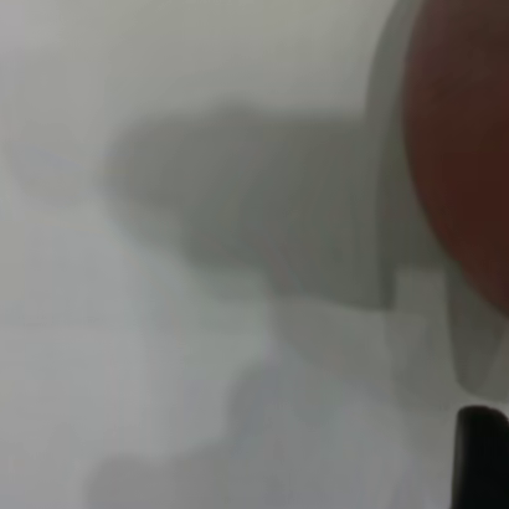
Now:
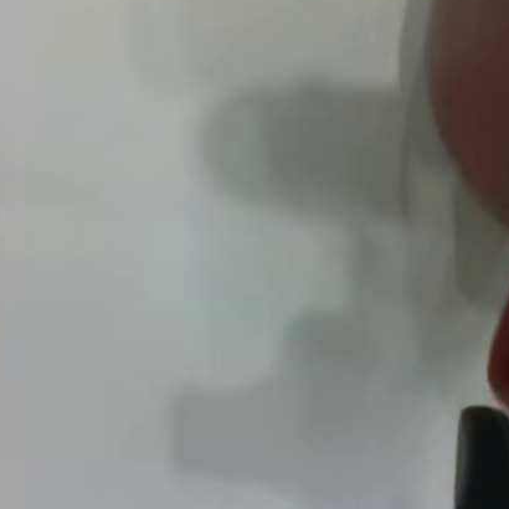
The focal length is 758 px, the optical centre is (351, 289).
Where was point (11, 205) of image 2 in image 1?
out of view
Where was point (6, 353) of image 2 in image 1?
out of view
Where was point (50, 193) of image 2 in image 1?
out of view
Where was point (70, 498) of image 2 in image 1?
out of view
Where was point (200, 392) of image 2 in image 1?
out of view
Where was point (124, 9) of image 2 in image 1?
out of view
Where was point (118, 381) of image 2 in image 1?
out of view
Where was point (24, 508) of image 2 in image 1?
out of view
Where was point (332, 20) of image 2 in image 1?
out of view
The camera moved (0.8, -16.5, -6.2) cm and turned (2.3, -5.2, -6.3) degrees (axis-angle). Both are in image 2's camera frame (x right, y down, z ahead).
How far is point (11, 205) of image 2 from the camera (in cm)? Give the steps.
Match in image 1: out of view, so can't triangulate
Depth ≈ 21.5 cm
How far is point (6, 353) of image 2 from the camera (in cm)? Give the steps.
Match in image 1: out of view, so can't triangulate
Depth ≈ 22.5 cm
